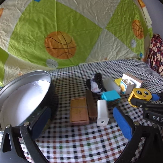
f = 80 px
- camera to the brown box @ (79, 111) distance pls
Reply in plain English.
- The distance from the camera to the brown box @ (79, 111) is 6.5 in.
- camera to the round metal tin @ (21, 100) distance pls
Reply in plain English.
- The distance from the camera to the round metal tin @ (21, 100) is 8.6 in.
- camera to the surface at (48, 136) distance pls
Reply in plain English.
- The distance from the camera to the surface at (48, 136) is 4.9 in.
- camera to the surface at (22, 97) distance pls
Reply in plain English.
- The distance from the camera to the surface at (22, 97) is 9.1 in.
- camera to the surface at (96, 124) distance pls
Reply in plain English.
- The distance from the camera to the surface at (96, 124) is 5.7 in.
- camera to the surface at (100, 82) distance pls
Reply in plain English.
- The distance from the camera to the surface at (100, 82) is 8.2 in.
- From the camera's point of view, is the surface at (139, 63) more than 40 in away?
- no
